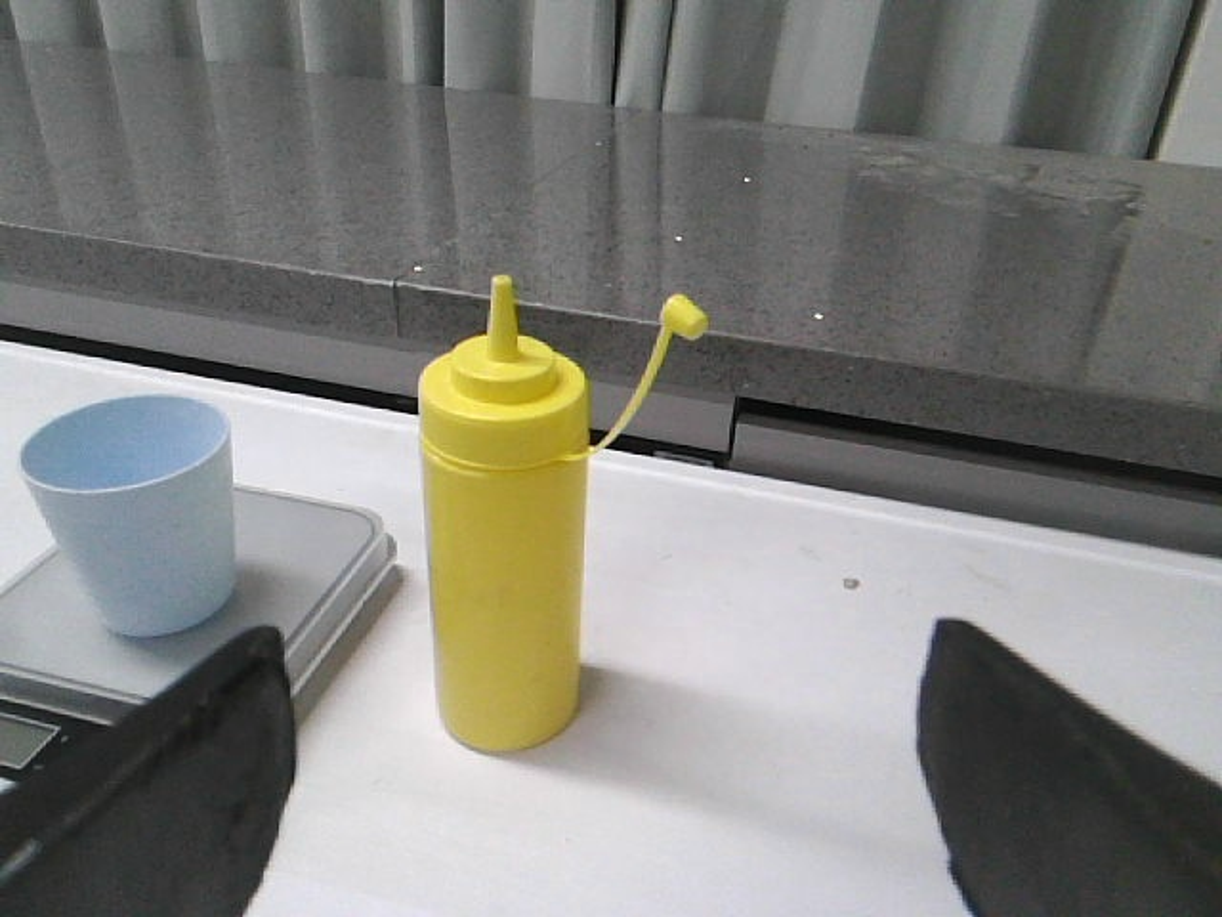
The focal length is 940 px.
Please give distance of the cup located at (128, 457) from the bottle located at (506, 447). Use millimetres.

About 188 millimetres

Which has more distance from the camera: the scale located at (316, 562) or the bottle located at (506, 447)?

The scale

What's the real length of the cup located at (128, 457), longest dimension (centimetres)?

About 10.0 centimetres

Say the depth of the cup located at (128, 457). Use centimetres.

About 40.2 centimetres

